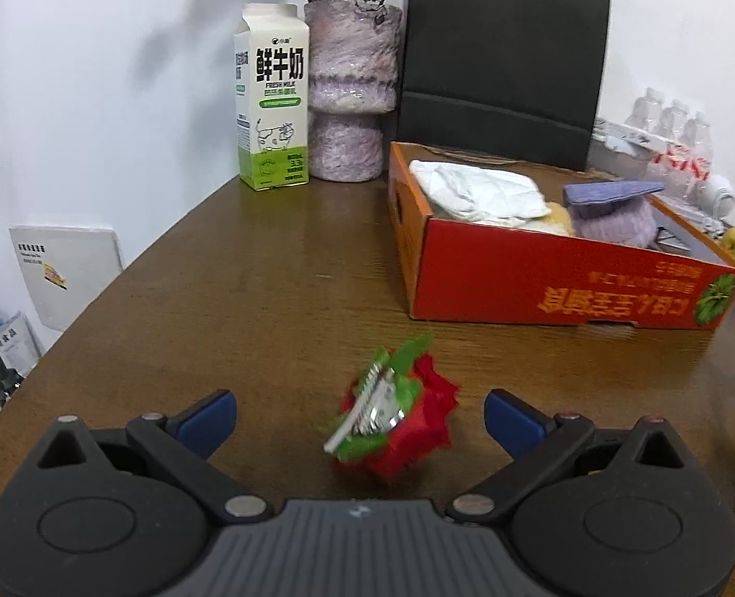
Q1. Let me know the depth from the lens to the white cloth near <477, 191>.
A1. 28.8cm

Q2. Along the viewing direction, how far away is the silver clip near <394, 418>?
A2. 14.4cm

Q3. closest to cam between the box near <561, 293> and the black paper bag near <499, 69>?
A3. the box

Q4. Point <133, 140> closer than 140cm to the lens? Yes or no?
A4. yes

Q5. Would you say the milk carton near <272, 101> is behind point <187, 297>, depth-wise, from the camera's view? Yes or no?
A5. yes

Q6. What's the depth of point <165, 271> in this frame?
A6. 28.5cm

